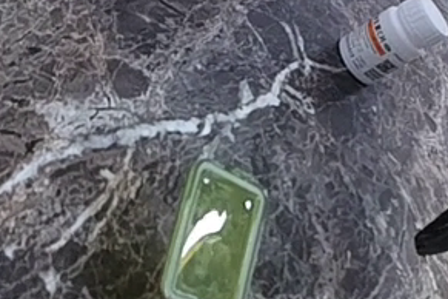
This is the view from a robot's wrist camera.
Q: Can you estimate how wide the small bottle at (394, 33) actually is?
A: The small bottle at (394, 33): about 3.1 cm.
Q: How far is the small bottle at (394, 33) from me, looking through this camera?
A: That's 27.0 cm.
